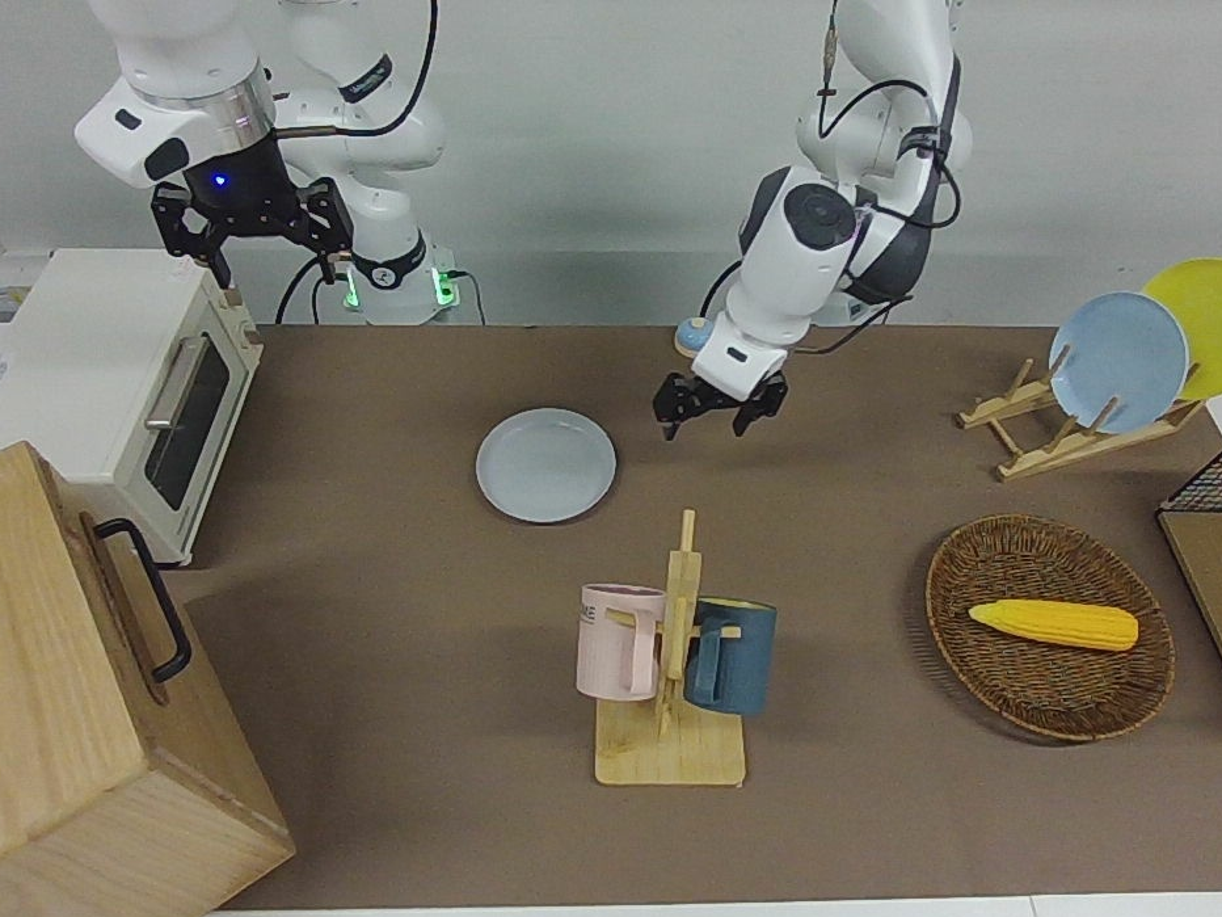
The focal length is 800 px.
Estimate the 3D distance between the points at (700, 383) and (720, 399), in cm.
2.8
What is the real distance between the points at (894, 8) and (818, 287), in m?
0.289
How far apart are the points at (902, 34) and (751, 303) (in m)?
0.298
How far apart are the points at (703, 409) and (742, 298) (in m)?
0.166
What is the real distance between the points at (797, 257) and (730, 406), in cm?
25.0
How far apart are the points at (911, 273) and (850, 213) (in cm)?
12.0
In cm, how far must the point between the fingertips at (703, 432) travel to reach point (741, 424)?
4.8
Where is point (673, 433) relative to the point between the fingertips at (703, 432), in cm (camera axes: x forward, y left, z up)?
-3.4, 3.9, -0.3
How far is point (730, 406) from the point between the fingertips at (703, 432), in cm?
6.9
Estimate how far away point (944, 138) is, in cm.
78.7
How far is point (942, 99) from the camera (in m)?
0.784
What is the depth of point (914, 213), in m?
0.777
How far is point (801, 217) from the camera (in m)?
0.693
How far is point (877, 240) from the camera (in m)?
0.770
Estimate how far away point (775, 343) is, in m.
0.785
